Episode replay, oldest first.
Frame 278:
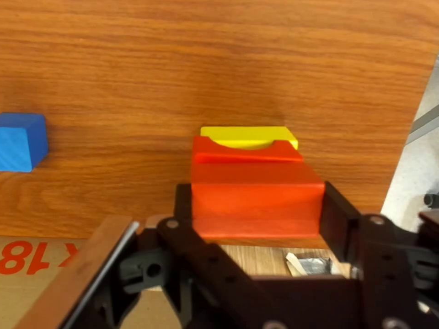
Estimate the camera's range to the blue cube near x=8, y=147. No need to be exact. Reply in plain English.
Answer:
In camera coordinates, the blue cube near x=8, y=147 has a depth of 8 in.
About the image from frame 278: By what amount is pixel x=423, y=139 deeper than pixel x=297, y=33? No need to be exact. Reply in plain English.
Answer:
The camera's distance to pixel x=423, y=139 is greater than its distance to pixel x=297, y=33 by 36 in.
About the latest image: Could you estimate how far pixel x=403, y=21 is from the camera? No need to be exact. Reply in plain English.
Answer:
The distance from the camera to pixel x=403, y=21 is 9 in.
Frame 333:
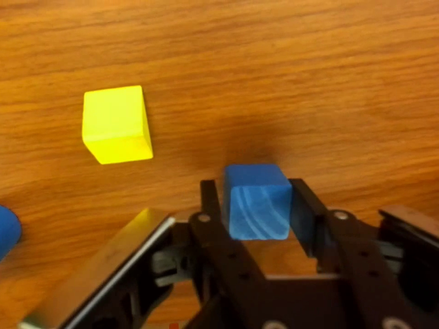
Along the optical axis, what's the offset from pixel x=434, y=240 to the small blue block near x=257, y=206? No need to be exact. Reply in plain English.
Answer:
Behind pixel x=434, y=240, at a greater camera distance, sits the small blue block near x=257, y=206, by 2 in.
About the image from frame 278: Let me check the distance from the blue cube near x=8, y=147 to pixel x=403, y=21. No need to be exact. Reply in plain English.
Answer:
As the crow flies, the blue cube near x=8, y=147 to pixel x=403, y=21 is 10 in.
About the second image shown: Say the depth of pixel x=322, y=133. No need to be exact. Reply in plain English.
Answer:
The camera sees pixel x=322, y=133 at a depth of 7 in.
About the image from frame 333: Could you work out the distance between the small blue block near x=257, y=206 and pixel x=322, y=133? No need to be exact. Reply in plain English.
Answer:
The straight-line distance between the small blue block near x=257, y=206 and pixel x=322, y=133 is 2 in.
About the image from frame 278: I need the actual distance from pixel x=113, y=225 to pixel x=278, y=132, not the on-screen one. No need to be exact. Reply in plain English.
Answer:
Taking depth into account, pixel x=113, y=225 and pixel x=278, y=132 are 6 in apart.
